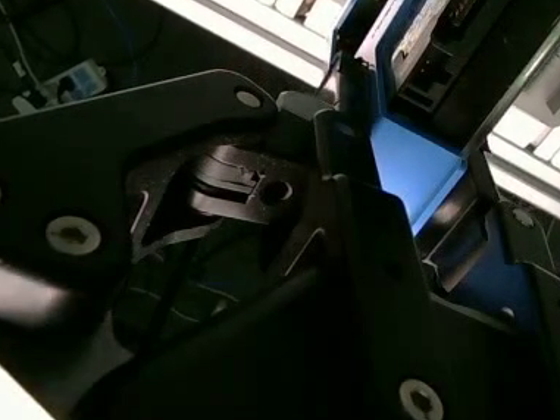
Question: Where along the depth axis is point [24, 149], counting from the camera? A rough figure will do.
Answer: Approximately 80 millimetres

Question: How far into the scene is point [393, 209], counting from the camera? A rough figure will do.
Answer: Approximately 96 millimetres

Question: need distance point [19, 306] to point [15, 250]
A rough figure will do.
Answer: Approximately 7 millimetres

